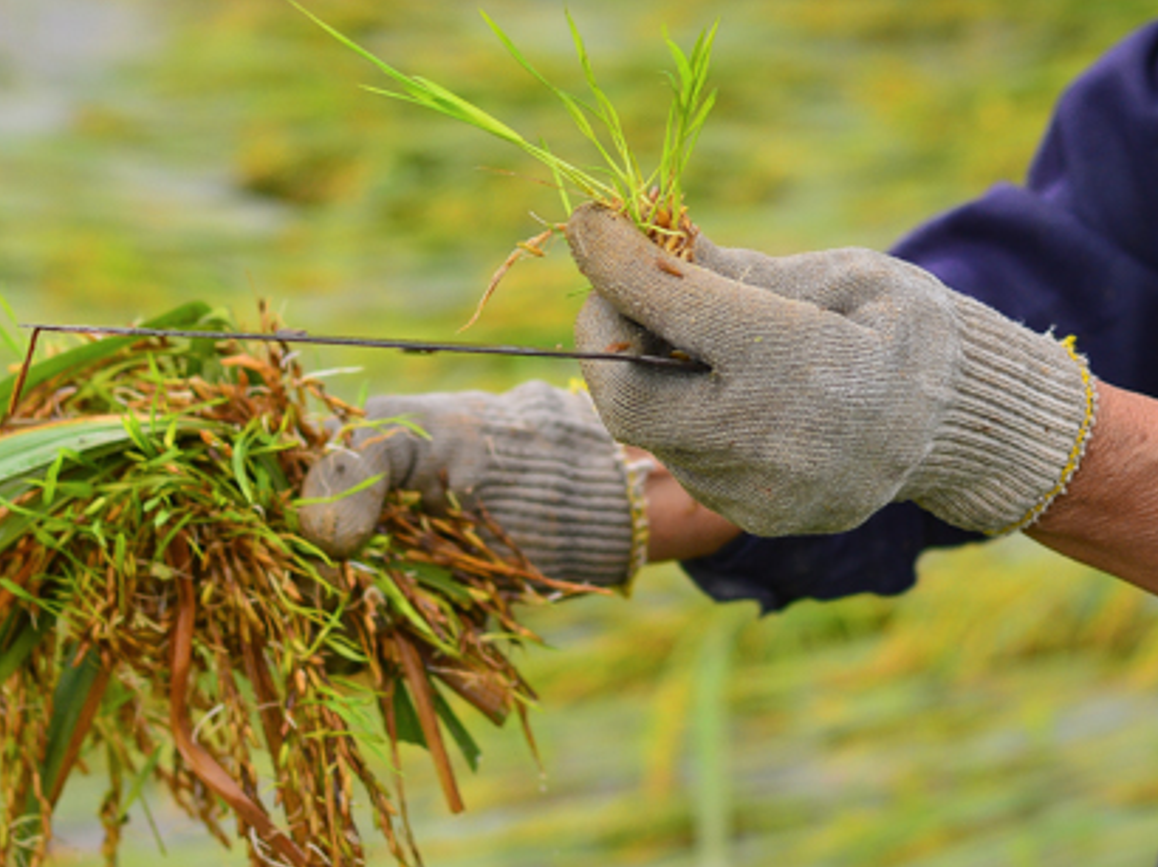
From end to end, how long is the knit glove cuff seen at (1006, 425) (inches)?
2.9
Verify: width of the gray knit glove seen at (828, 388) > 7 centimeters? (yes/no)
Yes.
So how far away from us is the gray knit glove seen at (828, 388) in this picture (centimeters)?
51.0
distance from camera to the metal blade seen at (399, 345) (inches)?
21.3
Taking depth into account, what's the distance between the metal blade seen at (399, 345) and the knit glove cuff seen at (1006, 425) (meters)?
0.215
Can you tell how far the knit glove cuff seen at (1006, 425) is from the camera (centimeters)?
53.3
